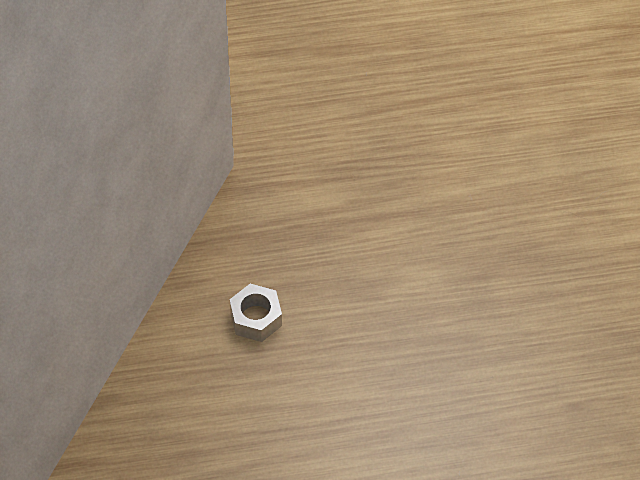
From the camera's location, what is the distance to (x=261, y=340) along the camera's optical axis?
46.55 inches

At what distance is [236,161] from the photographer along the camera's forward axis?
4.141ft

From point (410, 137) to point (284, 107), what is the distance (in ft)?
0.314

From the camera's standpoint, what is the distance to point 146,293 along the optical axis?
3.866 feet

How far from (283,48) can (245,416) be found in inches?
12.10

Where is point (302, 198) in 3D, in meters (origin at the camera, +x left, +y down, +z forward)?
(0.012, -0.030, 1.246)

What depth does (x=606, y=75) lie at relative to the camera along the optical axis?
51.49 inches

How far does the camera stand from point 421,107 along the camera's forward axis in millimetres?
1290

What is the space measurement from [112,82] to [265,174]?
0.297 m

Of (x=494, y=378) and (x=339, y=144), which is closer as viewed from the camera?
(x=494, y=378)

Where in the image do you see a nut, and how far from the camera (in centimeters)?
(256, 299), 119.2 centimeters

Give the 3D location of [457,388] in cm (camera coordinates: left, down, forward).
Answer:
(-9.2, 9.9, 116.8)

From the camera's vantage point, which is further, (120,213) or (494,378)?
(494,378)

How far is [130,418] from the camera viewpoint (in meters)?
1.153

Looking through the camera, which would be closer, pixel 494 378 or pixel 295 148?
pixel 494 378

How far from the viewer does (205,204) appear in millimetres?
1230

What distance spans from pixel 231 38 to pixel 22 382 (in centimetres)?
39.9

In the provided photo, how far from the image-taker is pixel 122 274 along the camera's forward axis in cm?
111.5
